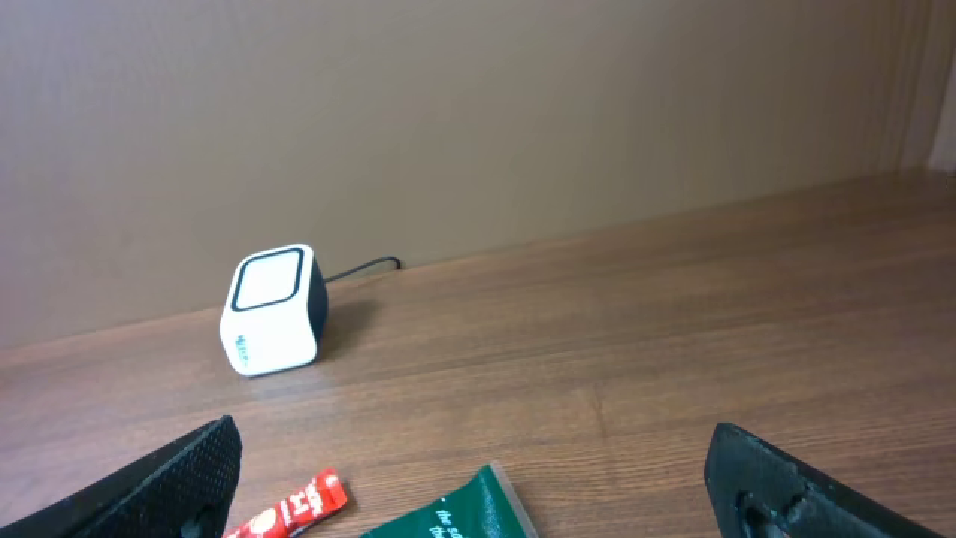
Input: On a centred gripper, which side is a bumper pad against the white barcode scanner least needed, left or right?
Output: Right.
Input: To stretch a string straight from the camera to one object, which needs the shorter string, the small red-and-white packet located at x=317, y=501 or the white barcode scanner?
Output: The small red-and-white packet.
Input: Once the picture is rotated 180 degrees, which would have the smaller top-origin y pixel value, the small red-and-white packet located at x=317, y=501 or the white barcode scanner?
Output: The small red-and-white packet.
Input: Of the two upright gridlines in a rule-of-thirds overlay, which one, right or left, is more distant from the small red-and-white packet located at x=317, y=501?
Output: Right.
